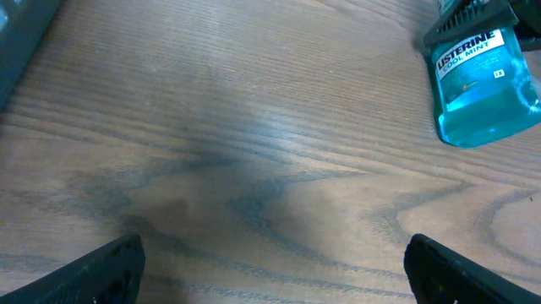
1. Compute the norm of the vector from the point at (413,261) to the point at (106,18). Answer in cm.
25.0 centimetres
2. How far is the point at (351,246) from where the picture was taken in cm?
19.8 centimetres
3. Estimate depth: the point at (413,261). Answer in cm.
9.0 centimetres
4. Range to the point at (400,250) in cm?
20.7 centimetres
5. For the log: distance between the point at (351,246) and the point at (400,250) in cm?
4.2 centimetres
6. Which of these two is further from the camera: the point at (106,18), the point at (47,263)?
The point at (106,18)
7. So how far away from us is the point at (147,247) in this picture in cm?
16.1 centimetres
